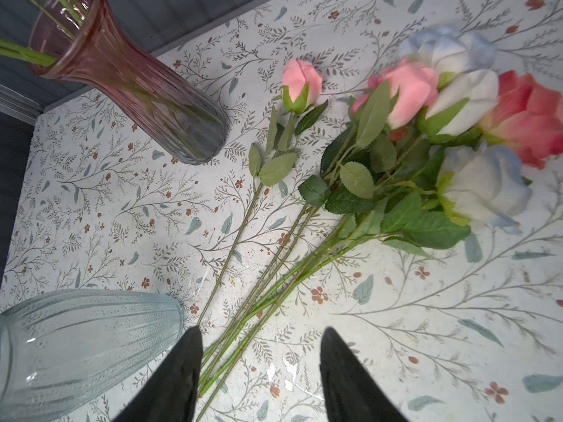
Q: If a background remover erased everything farther away than the nearer of the darker vase seen at [176, 113] and the large white rose seen at [483, 191], would the darker vase seen at [176, 113] survive?
A: no
Q: Tallying items from right to left across the image, does the large white rose seen at [483, 191] get tallied before the darker vase seen at [176, 113]?
A: yes
Q: At a constant speed, which of the darker vase seen at [176, 113] or the large white rose seen at [483, 191] would the camera reach sooner if heading straight for it?
A: the large white rose
Q: To get rid of the darker vase seen at [176, 113] with a single half-width crop, which side should I cut away, right or left?
A: left
Q: From the camera's point of view, which way should the gripper move to reach the large white rose seen at [483, 191], left or right?
A: right
